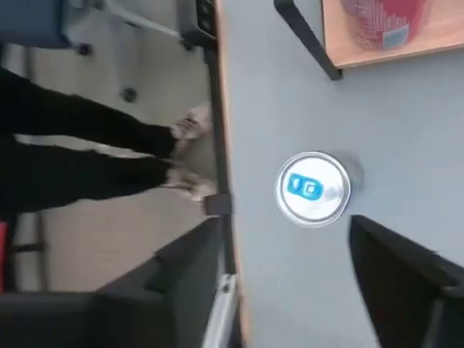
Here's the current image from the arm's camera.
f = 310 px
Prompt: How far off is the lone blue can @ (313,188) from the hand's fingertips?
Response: 0.108 metres.

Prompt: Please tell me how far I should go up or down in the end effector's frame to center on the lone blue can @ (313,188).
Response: 0.027 metres down.

